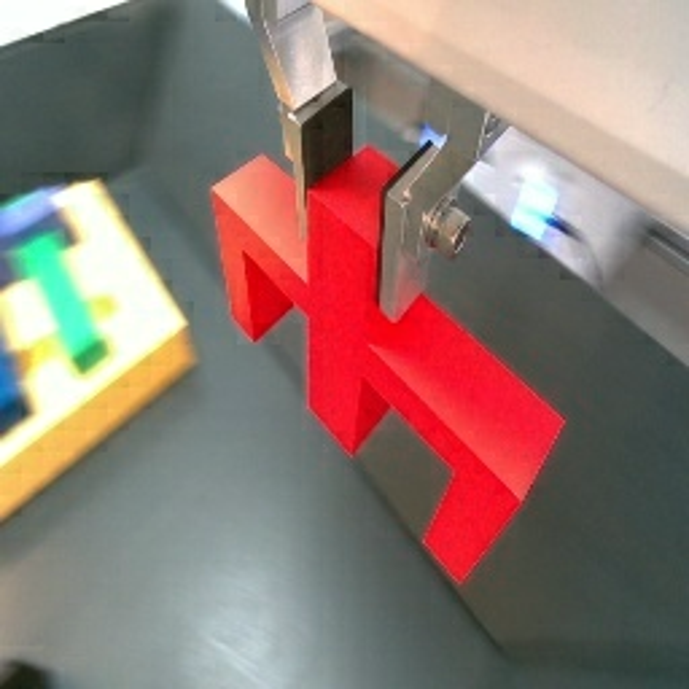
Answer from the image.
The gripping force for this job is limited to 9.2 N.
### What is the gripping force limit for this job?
The gripping force limit is 9.2 N.

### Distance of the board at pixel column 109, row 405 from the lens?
The distance from the camera to the board at pixel column 109, row 405 is 0.396 metres.

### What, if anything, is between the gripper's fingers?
A red, three-pronged block

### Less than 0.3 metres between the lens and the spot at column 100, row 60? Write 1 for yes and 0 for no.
0

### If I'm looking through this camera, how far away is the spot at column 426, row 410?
Measured from the camera, the spot at column 426, row 410 is 0.144 metres away.

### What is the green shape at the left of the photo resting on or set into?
The green shape is on a pale yellow board.

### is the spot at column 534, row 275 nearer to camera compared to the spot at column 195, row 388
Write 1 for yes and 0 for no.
1

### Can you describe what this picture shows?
A metal two-finger gripper holds a red three-pronged piece over a dark grey surface, with a blurry yellowish board bearing green and blue shapes off to the left.

